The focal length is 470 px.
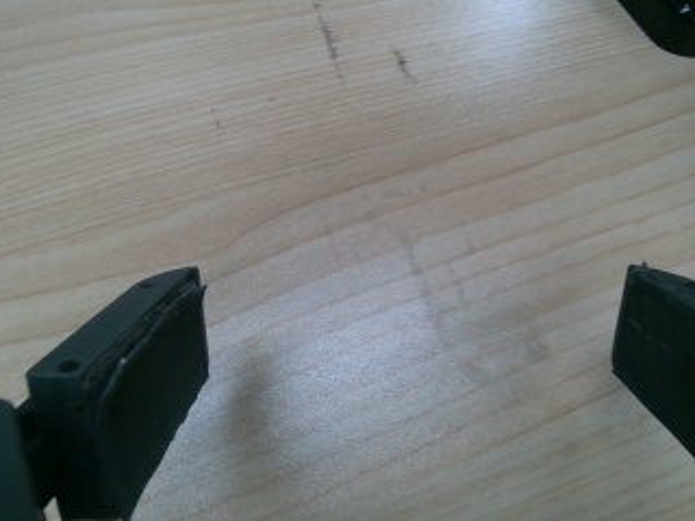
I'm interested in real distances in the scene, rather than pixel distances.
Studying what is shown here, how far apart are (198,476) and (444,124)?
0.118 metres

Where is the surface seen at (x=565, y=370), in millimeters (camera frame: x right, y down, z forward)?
(53, 27, 112)

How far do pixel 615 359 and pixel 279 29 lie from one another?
149mm

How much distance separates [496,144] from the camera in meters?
0.142

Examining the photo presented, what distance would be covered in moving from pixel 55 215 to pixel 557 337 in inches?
5.65

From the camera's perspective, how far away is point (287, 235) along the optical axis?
13.2 centimetres

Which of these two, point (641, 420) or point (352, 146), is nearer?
point (641, 420)

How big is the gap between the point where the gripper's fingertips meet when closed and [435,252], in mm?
21

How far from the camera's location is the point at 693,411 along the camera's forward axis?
7.4 cm

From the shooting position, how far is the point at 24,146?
15.1 centimetres

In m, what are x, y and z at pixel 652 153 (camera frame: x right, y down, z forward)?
(0.091, -0.032, 0.137)

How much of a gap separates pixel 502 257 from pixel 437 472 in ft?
0.187

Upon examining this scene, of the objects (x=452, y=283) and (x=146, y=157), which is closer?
(x=452, y=283)

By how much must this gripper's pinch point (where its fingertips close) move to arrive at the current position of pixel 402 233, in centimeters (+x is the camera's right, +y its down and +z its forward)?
(0.3, -1.5, 1.7)

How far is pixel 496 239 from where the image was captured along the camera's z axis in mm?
128

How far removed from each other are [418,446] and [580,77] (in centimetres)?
12.7

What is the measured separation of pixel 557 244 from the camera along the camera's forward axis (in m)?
0.127

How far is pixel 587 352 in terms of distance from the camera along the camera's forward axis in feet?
0.373

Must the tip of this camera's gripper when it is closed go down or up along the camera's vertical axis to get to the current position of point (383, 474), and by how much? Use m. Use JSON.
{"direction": "down", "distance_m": 0.040}

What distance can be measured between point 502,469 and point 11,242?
0.144 m

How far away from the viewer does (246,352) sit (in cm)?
11.9

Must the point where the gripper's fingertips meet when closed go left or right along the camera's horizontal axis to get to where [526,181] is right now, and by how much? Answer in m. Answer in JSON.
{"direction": "right", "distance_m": 0.040}

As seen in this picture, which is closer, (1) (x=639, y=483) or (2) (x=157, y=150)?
(1) (x=639, y=483)

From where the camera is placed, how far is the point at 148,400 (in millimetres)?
73

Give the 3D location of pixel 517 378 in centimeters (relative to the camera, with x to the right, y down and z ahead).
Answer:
(4.1, 2.8, 11.2)
